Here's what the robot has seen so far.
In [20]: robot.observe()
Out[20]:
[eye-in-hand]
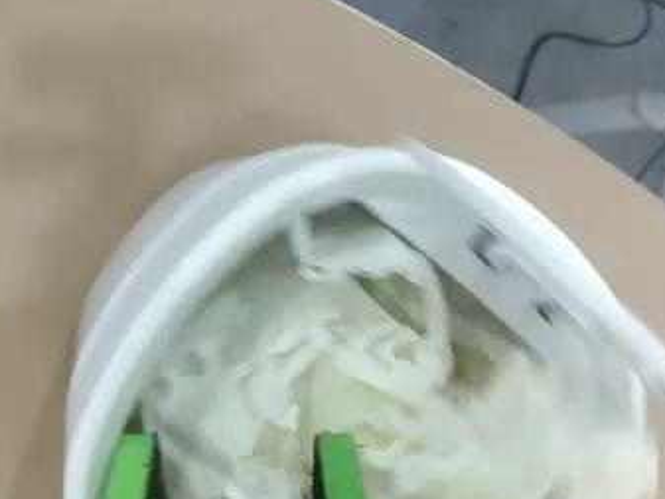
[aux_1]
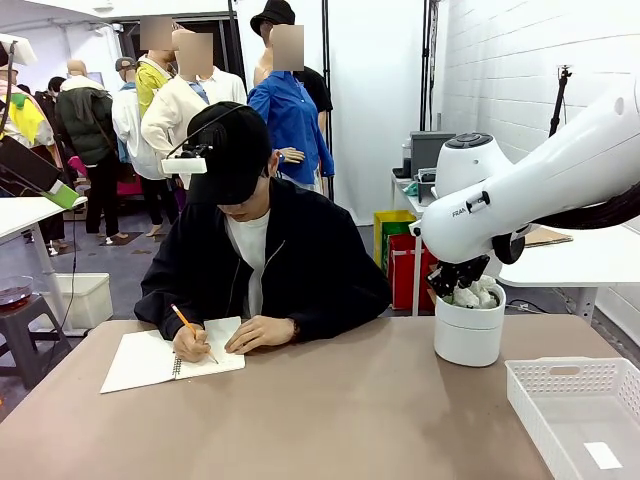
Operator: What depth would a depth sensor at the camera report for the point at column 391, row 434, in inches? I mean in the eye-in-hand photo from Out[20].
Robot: 6 inches
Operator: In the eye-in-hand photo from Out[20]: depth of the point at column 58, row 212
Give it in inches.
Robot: 10 inches
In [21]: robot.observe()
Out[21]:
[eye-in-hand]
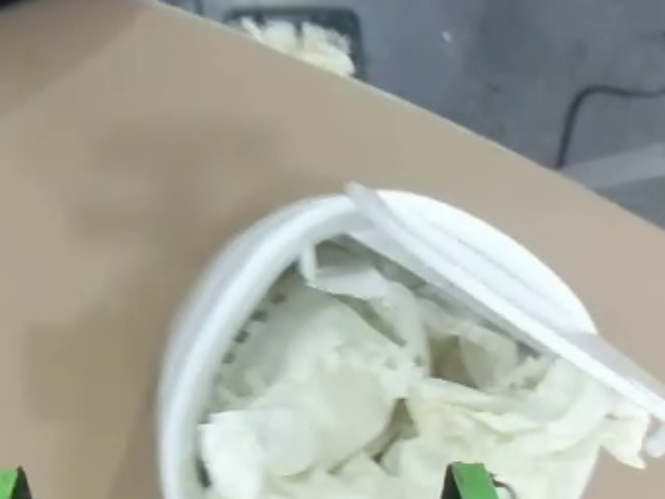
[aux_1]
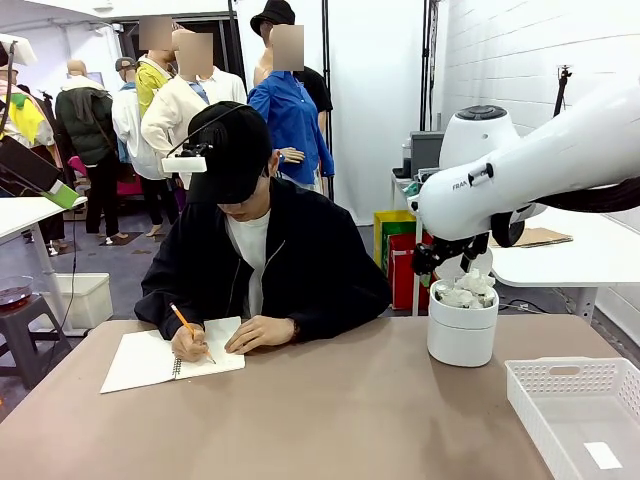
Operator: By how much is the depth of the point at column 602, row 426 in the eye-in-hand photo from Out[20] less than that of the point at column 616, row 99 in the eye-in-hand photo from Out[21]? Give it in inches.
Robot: 49 inches
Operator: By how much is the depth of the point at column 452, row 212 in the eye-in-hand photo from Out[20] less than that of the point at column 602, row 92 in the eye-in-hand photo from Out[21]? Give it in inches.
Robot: 49 inches
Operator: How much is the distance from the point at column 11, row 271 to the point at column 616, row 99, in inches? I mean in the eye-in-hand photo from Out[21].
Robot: 54 inches
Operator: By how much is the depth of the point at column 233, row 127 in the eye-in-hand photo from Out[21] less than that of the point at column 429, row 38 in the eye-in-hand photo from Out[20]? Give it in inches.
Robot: 37 inches
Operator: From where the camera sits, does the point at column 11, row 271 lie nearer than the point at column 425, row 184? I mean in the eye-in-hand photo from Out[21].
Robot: yep
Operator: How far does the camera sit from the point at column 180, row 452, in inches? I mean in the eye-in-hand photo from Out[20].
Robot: 6 inches
